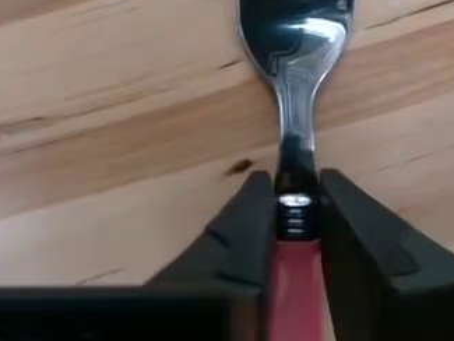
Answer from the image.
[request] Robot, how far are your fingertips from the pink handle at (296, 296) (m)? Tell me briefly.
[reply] roughly 0.024 m
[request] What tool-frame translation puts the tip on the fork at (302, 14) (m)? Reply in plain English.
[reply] 0.000 m right, 0.041 m up and 0.002 m forward to reach the fork at (302, 14).
